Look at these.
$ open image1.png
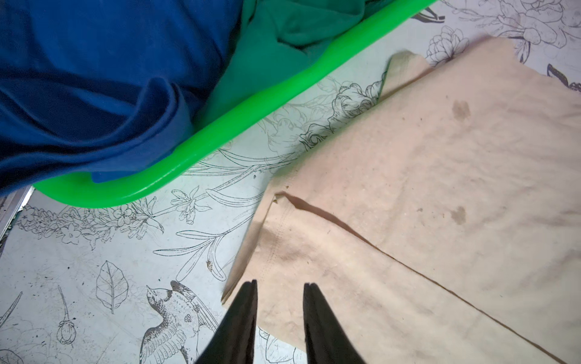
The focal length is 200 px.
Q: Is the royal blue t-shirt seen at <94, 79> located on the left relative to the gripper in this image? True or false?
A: true
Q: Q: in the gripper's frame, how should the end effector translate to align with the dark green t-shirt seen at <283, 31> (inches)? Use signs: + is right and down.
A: (0, -4)
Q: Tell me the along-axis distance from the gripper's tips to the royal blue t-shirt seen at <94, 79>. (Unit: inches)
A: 3
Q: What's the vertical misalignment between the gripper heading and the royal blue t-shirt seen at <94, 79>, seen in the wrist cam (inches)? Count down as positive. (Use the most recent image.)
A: -3
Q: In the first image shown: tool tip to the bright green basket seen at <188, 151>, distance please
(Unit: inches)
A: 4
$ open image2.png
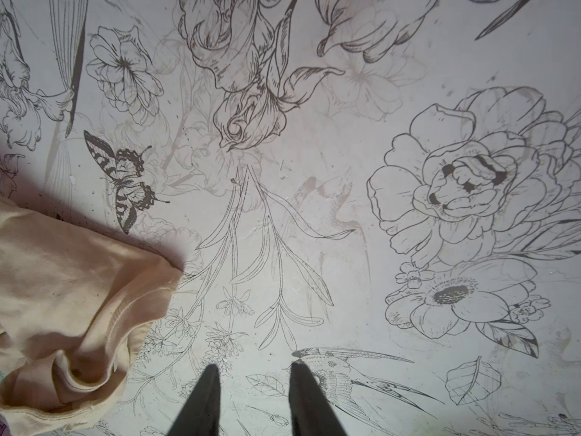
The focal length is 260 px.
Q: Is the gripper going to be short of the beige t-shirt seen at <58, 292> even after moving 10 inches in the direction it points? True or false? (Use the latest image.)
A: false
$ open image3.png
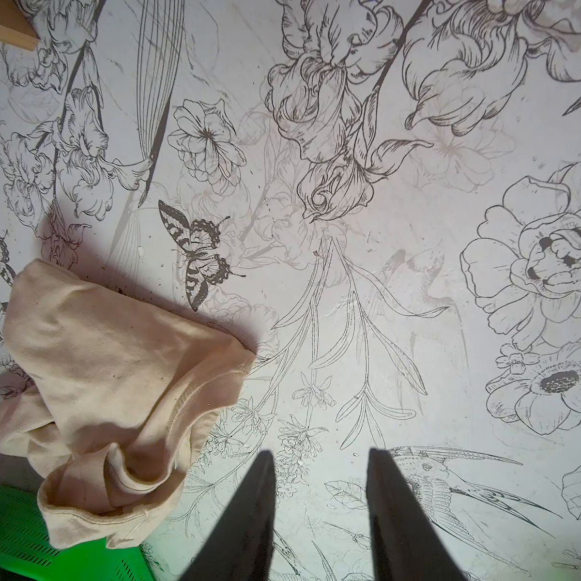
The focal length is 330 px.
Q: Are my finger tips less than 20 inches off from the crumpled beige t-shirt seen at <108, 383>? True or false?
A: true
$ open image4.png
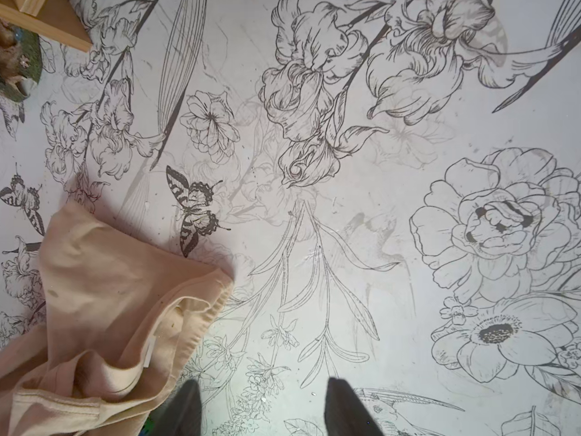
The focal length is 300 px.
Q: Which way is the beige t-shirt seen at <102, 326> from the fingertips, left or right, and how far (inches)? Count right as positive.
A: -6
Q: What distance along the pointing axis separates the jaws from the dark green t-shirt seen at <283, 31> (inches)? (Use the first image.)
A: 3
